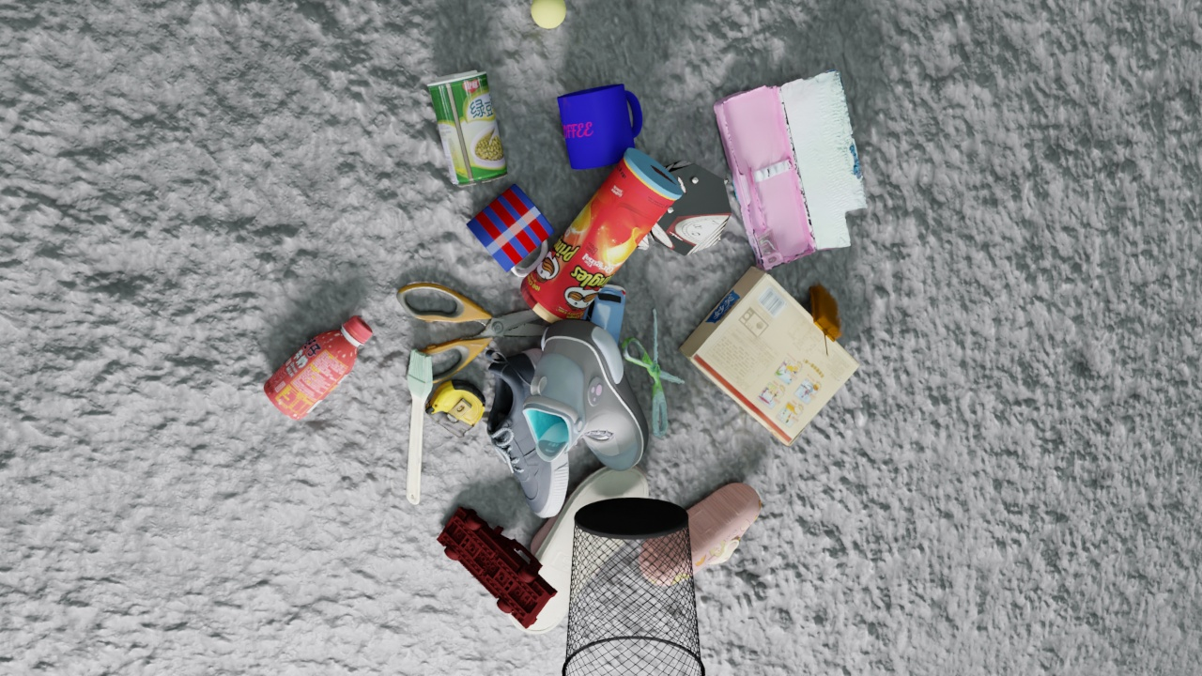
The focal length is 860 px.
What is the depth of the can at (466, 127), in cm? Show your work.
Edges: (455, 74), (481, 182)
True span parallel to the image plane ~ 12.7 cm
Span in the image = sqrt((481 - 455)**2 + (182 - 74)**2) = 111 px
Depth = focal length * true span / span in the image = 860 * 12.7 / 111 = 98.4 cm
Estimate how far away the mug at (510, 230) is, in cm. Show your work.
Edges: (490, 202), (539, 261)
True span parallel to the image plane ~ 9.3 cm
Span in the image = sqrt((539 - 490)**2 + (261 - 202)**2) = 77 px
Depth = focal length * true span / span in the image = 860 * 9.3 / 77 = 103.9 cm
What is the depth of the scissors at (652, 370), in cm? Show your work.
Edges: (627, 337), (663, 436)
True span parallel to the image plane ~ 13.6 cm
Span in the image = sqrt((663 - 627)**2 + (436 - 337)**2) = 105 px
Depth = focal length * true span / span in the image = 860 * 13.6 / 105 = 111.4 cm
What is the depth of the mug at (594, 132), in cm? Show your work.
Edges: (563, 134), (643, 118)
True span parallel to the image plane ~ 9.7 cm
Span in the image = sqrt((643 - 563)**2 + (134 - 118)**2) = 82 px
Depth = focal length * true span / span in the image = 860 * 9.7 / 82 = 101.7 cm
